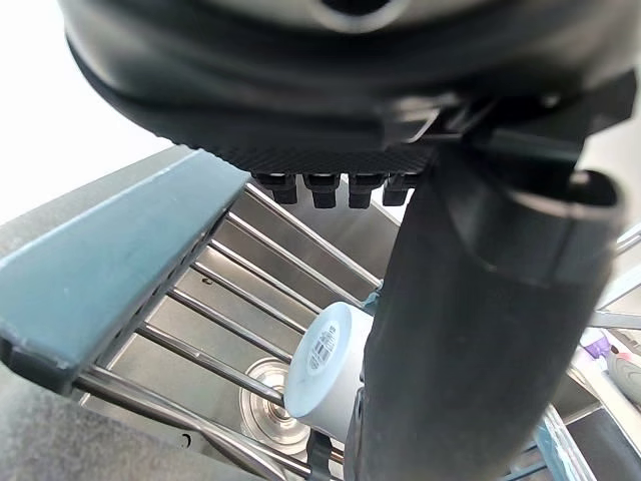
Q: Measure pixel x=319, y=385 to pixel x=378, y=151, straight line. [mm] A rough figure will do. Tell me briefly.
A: roughly 140 millimeters
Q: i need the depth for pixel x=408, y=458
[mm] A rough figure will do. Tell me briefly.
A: Depth: 66 millimeters.
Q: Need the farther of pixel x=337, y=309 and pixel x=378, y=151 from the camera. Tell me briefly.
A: Pixel x=337, y=309.
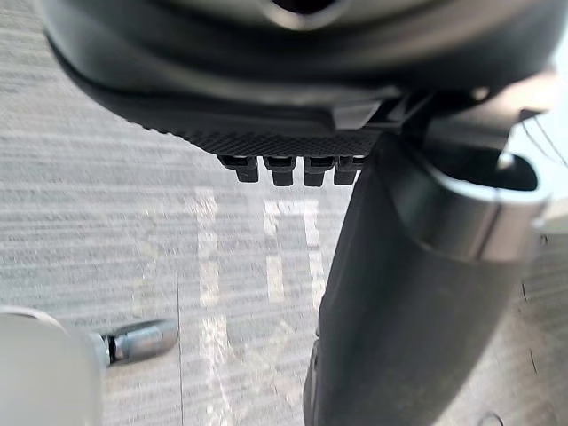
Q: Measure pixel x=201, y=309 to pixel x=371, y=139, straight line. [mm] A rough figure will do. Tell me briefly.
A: roughly 594 millimeters
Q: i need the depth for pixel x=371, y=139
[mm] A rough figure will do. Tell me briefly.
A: Depth: 62 millimeters.
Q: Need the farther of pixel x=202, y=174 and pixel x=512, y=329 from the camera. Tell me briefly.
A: Pixel x=512, y=329.
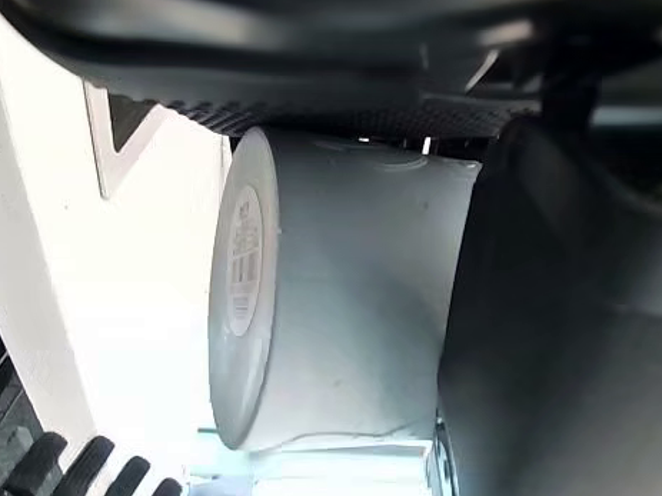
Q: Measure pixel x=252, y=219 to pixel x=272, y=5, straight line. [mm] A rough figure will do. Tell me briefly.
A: roughly 46 millimeters
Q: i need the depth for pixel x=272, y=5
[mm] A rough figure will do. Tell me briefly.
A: Depth: 47 millimeters.
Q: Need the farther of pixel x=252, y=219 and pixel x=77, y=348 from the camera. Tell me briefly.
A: Pixel x=77, y=348.
